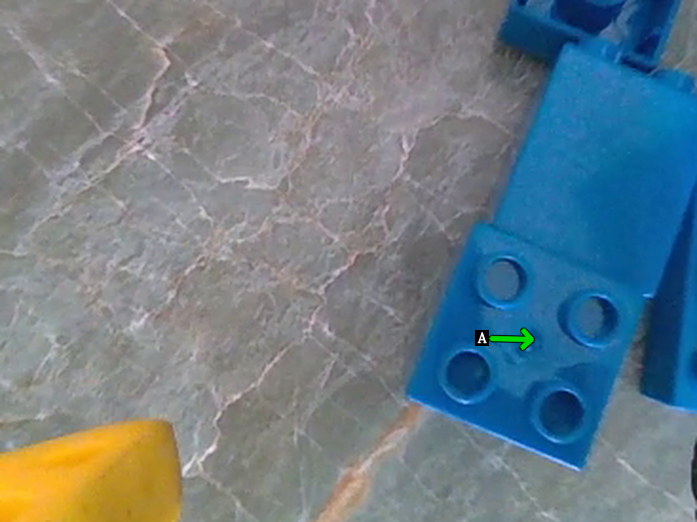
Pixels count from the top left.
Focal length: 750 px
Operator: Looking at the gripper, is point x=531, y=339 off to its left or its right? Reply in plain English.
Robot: right
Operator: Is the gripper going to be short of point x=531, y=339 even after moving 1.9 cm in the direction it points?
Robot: yep
